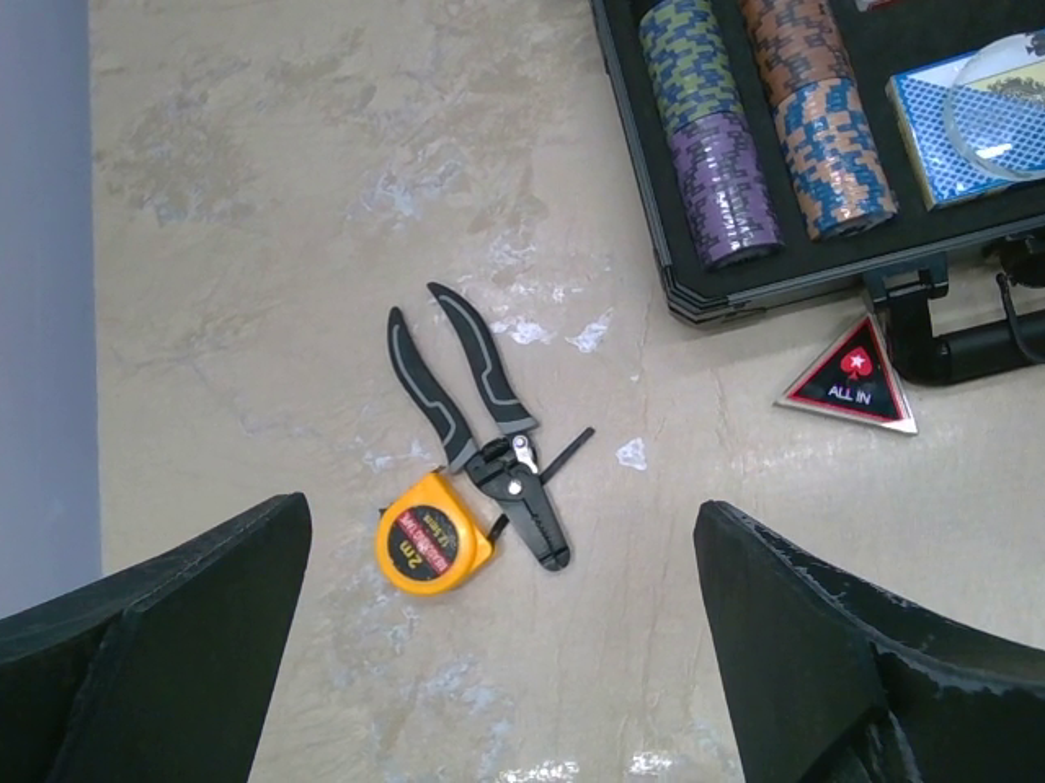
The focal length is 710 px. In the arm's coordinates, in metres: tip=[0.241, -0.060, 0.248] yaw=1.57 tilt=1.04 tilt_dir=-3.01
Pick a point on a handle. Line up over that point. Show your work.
Handle: pixel (1042, 318)
Going straight down, the gripper lands at: (615, 521)
Error right in the picture ~ 0.206 m
Error up in the picture ~ 0.095 m
Picture right, in the arm's axes = (cos(yaw), sin(yaw)) = (cos(1.57), sin(1.57)) = (0.001, 1.000)
Picture up, in the arm's axes = (-sin(yaw), cos(yaw)) = (-1.000, 0.001)
Move = error right * picture right + error up * picture up = 0.206 * (0.001, 1.000) + 0.095 * (-1.000, 0.001) = (-0.095, 0.206) m
Target = tip + move = (0.241, -0.060) + (-0.095, 0.206) = (0.146, 0.146) m
Length of the move = sqrt((-0.095)**2 + 0.206**2) = 0.227 m
Lined up before the move (within 0.02 m)? 0.227 >= 0.02, so no
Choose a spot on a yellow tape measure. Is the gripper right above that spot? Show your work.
Yellow tape measure: pixel (431, 547)
Going straight down, the gripper lands at: (615, 521)
Error right in the picture ~ -0.096 m
Error up in the picture ~ -0.014 m
Picture right, in the arm's axes = (cos(yaw), sin(yaw)) = (cos(1.57), sin(1.57)) = (0.001, 1.000)
Picture up, in the arm's axes = (-sin(yaw), cos(yaw)) = (-1.000, 0.001)
Move = error right * picture right + error up * picture up = -0.096 * (0.001, 1.000) + (-0.014) * (-1.000, 0.001) = (0.014, -0.096) m
Target = tip + move = (0.241, -0.060) + (0.014, -0.096) = (0.255, -0.156) m
Length of the move = sqrt(0.014**2 + (-0.096)**2) = 0.097 m
Lined up (within 0.02 m)? 0.097 >= 0.02, so no
